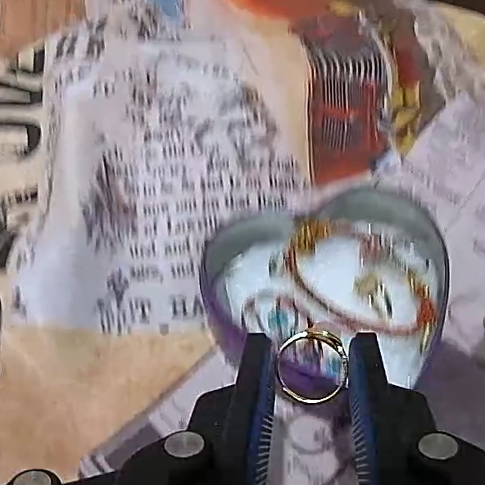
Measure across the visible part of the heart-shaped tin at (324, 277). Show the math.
True span ≈ 9.6 cm
Endpoints: (201, 260), (447, 295)
Span in pixels = sqrt((447 - 201)^2 + (295 - 260)^2) = 248 px
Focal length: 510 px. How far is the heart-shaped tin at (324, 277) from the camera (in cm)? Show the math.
Depth = focal length * true span / span in pixels = 510 * 9.6 / 248 = 19.7 cm
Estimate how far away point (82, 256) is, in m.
0.193
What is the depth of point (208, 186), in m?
0.242
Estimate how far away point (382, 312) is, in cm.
19.0
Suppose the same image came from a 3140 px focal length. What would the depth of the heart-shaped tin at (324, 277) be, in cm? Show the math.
Depth = focal length * true span / span in pixels = 3140 * 9.6 / 248 = 121.5 cm
